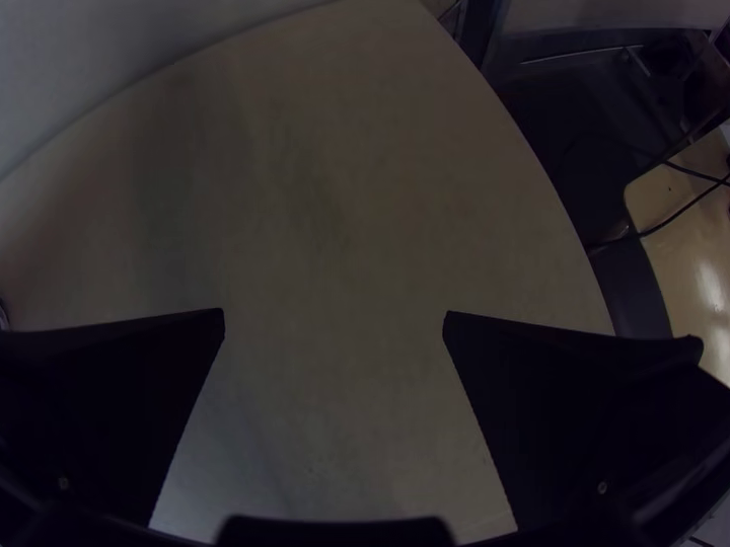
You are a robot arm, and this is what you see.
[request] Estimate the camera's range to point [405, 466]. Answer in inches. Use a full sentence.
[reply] From where the picture was taken, point [405, 466] is about 9.7 in away.
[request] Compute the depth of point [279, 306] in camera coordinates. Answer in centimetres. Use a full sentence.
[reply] Looking through the camera, point [279, 306] is about 27.2 cm away.
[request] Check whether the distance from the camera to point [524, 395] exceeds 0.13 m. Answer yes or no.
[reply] no
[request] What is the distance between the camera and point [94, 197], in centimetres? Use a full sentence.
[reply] From the lens, point [94, 197] is about 29.3 cm away.
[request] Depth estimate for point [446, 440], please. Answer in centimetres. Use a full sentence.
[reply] Point [446, 440] sits 25.0 cm from the camera.
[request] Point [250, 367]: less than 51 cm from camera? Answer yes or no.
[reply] yes
